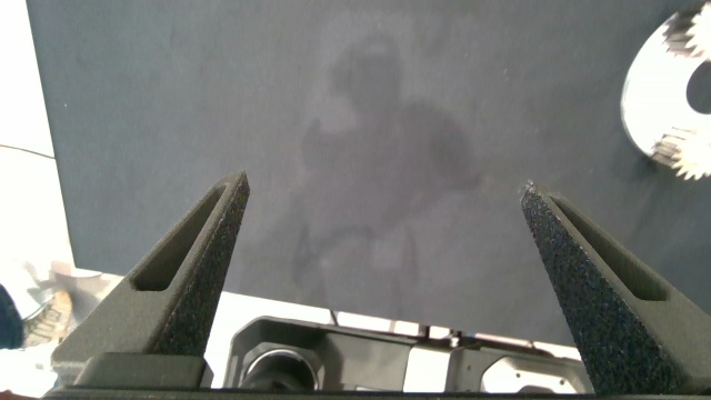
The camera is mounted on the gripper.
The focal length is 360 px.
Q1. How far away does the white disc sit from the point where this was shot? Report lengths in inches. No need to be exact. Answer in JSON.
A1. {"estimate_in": 12}

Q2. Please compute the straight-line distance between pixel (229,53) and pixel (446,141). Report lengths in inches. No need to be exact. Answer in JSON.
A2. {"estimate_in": 8}

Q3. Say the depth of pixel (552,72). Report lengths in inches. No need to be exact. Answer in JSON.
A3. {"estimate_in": 12}

